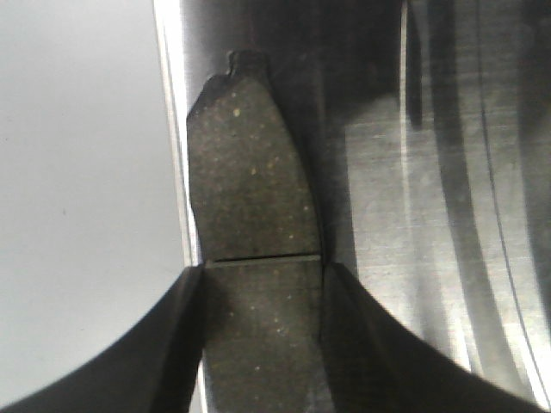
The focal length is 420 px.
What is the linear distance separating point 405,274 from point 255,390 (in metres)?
0.057

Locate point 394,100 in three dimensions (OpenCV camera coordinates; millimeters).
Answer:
(37, -25, 122)

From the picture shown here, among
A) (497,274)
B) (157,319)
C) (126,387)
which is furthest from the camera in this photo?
(497,274)

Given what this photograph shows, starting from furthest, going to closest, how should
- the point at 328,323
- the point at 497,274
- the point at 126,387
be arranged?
the point at 497,274 → the point at 328,323 → the point at 126,387

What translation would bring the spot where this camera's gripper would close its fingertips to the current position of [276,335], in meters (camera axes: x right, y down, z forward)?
(0.003, 0.013, 0.003)

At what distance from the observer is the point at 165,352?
0.075 meters

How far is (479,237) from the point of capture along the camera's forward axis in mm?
128

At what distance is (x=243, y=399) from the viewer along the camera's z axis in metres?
0.127

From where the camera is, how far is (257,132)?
0.117m

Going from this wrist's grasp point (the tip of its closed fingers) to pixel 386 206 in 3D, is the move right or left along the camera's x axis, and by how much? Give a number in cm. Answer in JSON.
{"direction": "right", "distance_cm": 3.6}

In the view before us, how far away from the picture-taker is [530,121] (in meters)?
0.122

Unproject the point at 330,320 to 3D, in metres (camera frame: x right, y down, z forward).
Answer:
(0.017, 0.034, 0.109)

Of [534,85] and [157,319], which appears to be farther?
[534,85]

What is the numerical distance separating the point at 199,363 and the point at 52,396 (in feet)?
0.170

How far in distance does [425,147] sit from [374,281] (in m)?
0.043

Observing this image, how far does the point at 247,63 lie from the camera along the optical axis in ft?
0.396

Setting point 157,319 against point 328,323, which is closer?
point 157,319

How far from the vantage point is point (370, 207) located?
128 millimetres

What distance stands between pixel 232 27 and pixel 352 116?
0.140 ft

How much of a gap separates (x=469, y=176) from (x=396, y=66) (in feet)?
0.127

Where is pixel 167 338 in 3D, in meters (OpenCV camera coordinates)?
(-0.018, 0.028, 0.079)

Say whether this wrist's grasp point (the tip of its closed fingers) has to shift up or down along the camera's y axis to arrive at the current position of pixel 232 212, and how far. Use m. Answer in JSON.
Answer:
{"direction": "up", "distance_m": 0.023}

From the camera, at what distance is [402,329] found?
0.283 ft

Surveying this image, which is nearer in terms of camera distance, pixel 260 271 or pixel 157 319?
pixel 157 319

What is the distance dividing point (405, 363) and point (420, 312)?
0.210 ft

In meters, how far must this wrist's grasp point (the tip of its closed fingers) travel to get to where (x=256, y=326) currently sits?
0.011

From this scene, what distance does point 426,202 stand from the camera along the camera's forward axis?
12.7 centimetres
